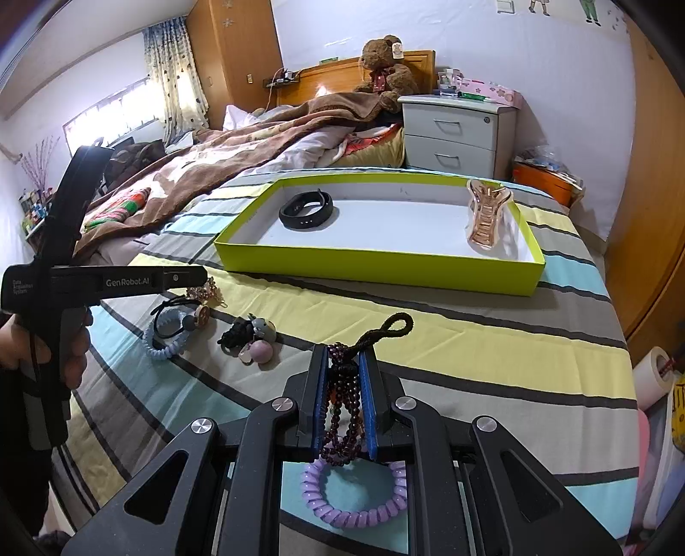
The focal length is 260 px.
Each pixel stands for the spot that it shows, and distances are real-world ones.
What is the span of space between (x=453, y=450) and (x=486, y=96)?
1278mm

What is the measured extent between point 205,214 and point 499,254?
1.302 ft

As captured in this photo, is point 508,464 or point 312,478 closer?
point 508,464

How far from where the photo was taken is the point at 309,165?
741 millimetres

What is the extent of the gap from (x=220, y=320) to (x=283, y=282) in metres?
0.062

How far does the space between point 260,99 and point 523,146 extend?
6.516 feet

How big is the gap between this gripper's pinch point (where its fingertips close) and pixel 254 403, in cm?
6.4

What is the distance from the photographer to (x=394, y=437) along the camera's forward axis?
0.213 feet

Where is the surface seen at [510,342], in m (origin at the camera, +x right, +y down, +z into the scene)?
(0.112, 0.036, 0.144)

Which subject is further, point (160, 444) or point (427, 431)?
point (160, 444)

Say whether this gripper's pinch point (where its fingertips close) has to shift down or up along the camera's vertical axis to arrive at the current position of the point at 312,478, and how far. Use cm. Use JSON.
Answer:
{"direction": "down", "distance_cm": 5.7}

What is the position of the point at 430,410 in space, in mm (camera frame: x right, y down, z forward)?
(27, 37, 71)

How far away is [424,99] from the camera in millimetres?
760

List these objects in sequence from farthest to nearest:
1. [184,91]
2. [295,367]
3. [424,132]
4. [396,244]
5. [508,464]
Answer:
[184,91] → [424,132] → [396,244] → [295,367] → [508,464]

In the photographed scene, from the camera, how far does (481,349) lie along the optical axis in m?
0.146

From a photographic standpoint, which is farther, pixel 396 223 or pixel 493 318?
pixel 396 223

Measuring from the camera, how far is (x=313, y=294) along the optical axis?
20.3 centimetres

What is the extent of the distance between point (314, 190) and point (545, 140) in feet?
4.054

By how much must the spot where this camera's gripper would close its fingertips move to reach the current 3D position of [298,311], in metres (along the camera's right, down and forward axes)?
(-0.032, -0.019, 0.063)

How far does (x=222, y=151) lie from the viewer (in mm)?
1145

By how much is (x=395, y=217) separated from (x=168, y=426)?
0.275 metres

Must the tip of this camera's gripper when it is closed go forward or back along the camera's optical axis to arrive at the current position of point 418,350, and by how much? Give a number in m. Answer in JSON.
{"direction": "forward", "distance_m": 0.025}

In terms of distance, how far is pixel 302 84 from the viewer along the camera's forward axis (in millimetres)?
1573

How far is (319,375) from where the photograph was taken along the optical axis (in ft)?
0.305

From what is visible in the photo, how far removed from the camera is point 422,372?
0.471 ft

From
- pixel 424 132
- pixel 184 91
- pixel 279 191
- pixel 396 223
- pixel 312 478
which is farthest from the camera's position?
pixel 184 91

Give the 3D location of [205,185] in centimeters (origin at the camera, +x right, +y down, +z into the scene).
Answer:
(-37.8, -28.6, 63.1)
